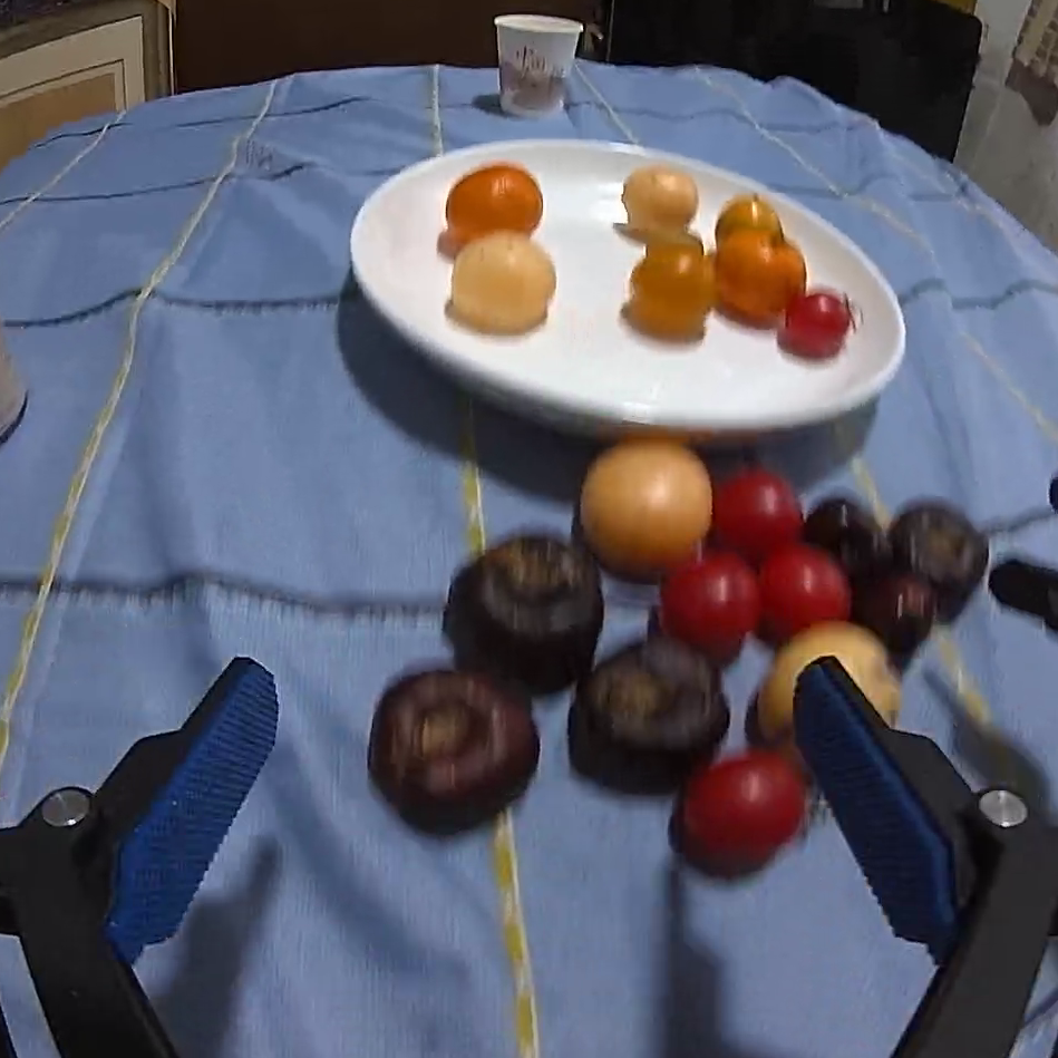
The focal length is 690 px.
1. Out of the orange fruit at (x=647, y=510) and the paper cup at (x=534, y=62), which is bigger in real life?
The paper cup
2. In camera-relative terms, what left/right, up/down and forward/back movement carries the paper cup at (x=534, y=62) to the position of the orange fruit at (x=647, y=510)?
Right 0.033 m, down 0.344 m, back 0.274 m
